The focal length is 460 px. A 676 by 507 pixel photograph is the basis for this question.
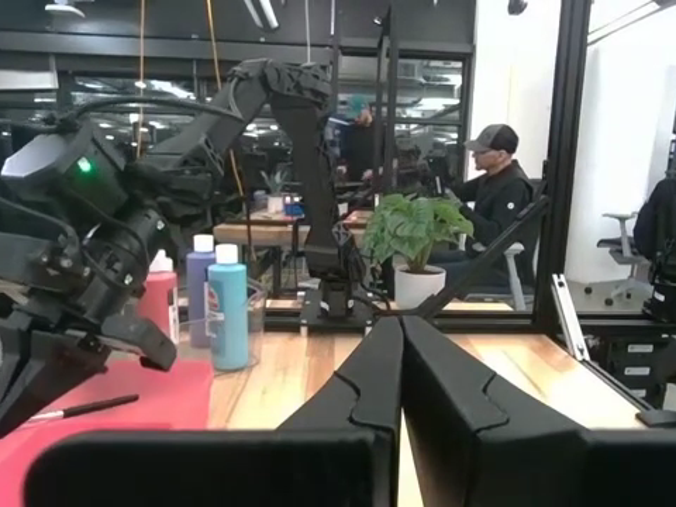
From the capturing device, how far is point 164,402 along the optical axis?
50.3 centimetres

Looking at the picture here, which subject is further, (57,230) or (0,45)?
(0,45)

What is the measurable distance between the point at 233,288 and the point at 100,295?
251 mm

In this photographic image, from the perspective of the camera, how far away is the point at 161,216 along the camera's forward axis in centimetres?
43.8

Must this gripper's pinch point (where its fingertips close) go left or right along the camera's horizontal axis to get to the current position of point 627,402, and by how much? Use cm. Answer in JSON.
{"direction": "right", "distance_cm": 34.3}

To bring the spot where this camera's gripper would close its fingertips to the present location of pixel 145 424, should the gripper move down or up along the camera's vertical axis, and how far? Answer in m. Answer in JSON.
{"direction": "down", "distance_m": 0.165}

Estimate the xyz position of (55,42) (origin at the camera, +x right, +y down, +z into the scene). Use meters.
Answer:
(-2.522, -1.885, 4.221)

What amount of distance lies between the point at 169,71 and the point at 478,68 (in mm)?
2805

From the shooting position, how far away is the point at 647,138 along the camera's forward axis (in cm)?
339.8

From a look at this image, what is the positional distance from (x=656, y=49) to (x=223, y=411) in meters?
4.191

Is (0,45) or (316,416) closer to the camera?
(316,416)

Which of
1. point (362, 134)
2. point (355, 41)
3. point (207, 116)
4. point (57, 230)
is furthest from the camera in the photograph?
point (355, 41)

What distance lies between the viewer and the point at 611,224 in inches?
136.84

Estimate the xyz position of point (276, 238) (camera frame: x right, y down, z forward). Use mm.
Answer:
(-277, -67, 2110)

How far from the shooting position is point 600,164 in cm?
347.3

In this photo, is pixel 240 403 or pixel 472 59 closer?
pixel 240 403

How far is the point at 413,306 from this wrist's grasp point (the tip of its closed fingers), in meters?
0.754

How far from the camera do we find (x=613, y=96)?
134.96 inches

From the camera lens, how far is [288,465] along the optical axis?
0.036m

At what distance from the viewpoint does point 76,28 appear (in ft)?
13.826

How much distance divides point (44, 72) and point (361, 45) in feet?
9.396

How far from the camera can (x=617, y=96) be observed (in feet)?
11.223

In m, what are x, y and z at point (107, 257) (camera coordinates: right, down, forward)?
(-0.186, 0.003, 0.380)

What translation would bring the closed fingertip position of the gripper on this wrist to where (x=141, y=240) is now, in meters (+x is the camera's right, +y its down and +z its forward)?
(-0.188, -0.032, 0.301)

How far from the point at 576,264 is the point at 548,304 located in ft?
10.435

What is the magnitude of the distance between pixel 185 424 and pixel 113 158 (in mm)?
234

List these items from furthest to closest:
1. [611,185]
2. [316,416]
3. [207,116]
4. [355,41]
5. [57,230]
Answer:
[355,41]
[611,185]
[207,116]
[57,230]
[316,416]
